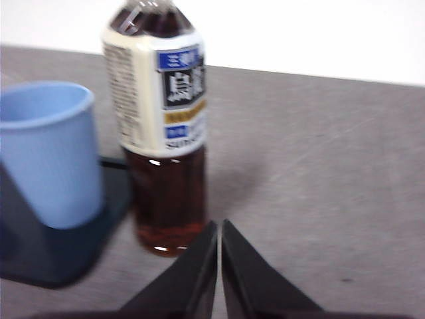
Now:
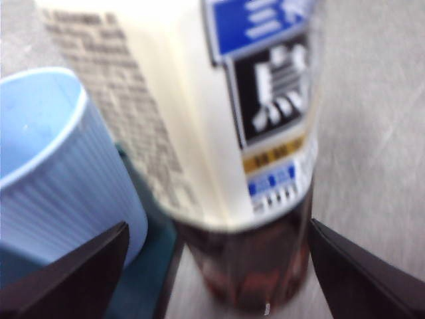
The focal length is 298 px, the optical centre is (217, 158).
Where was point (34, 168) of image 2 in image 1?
[58, 120]
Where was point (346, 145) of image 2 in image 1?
[248, 179]
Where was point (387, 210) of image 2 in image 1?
[263, 214]
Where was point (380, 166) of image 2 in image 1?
[266, 192]
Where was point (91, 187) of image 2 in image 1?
[79, 149]
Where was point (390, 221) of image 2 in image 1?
[263, 220]
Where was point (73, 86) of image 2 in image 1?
[82, 95]
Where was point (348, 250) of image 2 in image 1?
on the gripper
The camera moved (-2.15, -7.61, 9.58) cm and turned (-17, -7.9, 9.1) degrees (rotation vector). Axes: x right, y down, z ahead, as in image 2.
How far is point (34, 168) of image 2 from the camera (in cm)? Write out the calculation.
Match in image 1: (58, 120)
Lens distortion: small
With the camera's turn undone = (58, 120) rotated by (17, 7.9, -9.1) degrees = (88, 53)
Disparity in y = 53 − 168 = -115 px
Pixels from centre = 53 − 158 = -105 px
Depth = (focal length × move down − pixels from centre × move ahead) / disparity = (298 × (-7.61) − (-105) × 9.58) / (-115) = (-2267.78 − (-1005.9)) / (-115) = -1261.88 / (-115) = 11.0 cm
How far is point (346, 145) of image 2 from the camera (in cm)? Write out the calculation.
Match in image 1: (248, 179)
Lens distortion: small
With the camera's turn undone = (248, 179) rotated by (17, 7.9, -9.1) degrees = (288, 80)
Disparity in y = 80 − 145 = -65 px
Pixels from centre = 80 − 158 = -78 px
Depth = (focal length × move down − pixels from centre × move ahead) / disparity = (298 × (-7.61) − (-78) × 9.58) / (-65) = (-2267.78 − (-747.24)) / (-65) = -1520.54 / (-65) = 23.4 cm
